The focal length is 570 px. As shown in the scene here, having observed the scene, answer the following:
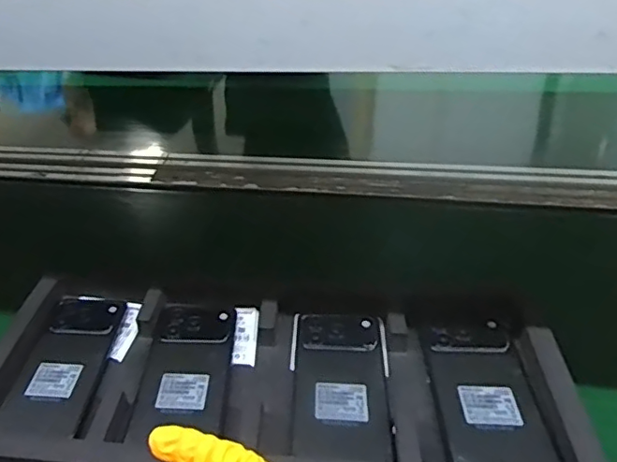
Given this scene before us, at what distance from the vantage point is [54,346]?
498 mm

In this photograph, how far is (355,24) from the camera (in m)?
0.308

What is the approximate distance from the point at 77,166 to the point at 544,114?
2271 millimetres

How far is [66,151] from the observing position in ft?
3.166

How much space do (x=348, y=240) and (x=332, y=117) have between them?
0.614 m

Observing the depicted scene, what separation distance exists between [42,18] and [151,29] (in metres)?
0.071

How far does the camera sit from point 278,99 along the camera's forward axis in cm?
138.3

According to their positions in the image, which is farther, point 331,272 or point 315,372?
point 331,272

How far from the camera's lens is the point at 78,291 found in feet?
1.912

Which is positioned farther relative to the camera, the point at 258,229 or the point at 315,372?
the point at 258,229

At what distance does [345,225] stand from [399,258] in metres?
0.100

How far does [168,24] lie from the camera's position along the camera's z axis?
320mm

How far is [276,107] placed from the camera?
139.1 cm

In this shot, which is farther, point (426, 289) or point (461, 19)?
point (426, 289)

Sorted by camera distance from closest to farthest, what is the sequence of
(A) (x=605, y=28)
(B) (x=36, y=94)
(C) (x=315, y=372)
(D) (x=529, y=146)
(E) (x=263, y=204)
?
(A) (x=605, y=28)
(C) (x=315, y=372)
(E) (x=263, y=204)
(B) (x=36, y=94)
(D) (x=529, y=146)

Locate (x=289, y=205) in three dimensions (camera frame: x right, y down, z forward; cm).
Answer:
(-3.2, -4.0, 87.7)

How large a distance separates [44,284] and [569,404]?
477 mm

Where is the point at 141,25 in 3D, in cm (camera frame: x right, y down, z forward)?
(-9.8, -12.1, 32.1)

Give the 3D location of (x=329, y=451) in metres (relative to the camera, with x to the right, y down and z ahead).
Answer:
(0.013, 0.160, 0.421)

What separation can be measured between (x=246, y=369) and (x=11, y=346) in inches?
8.42

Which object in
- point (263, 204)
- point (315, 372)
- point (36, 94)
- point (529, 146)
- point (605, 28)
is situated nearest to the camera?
point (605, 28)

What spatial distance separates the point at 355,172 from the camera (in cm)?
90.4

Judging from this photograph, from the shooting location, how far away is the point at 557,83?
251.6cm
